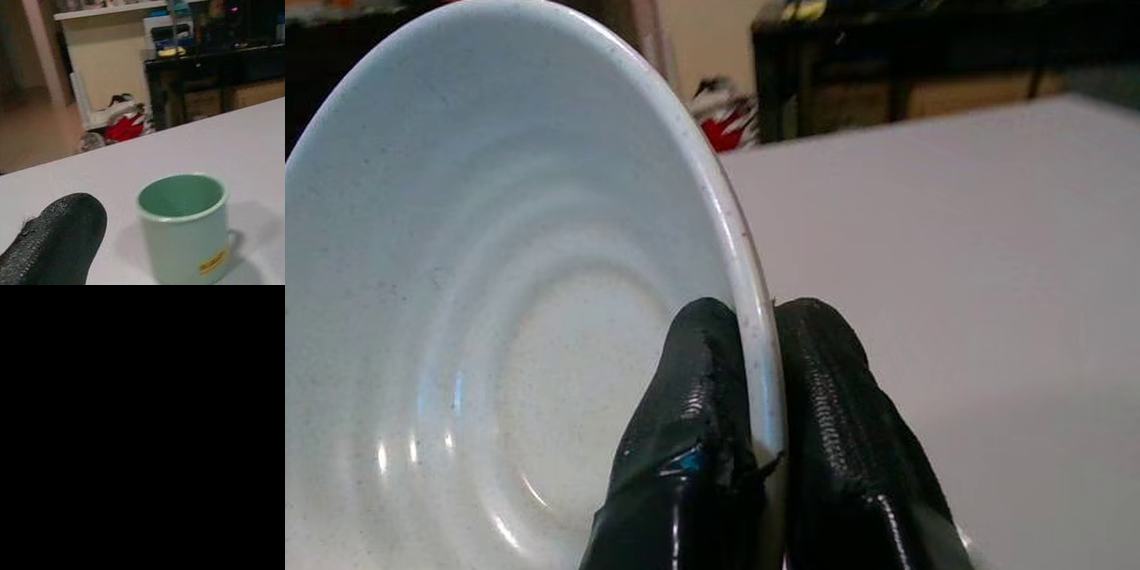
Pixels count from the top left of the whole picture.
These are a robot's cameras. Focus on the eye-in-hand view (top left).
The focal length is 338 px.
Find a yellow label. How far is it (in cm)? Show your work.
Location: (213, 262)
Edges: (200, 272), (228, 251)
Span in pixels = √((228 − 200)² + (272 − 251)²) = 35 px
True span ≈ 3.2 cm
Distance = focal length × true span ÷ span in pixels = 338 × 3.2 ÷ 35 = 30.9 cm
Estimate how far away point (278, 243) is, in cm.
34.5
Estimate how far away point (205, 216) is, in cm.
27.0
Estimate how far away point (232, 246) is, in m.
0.348
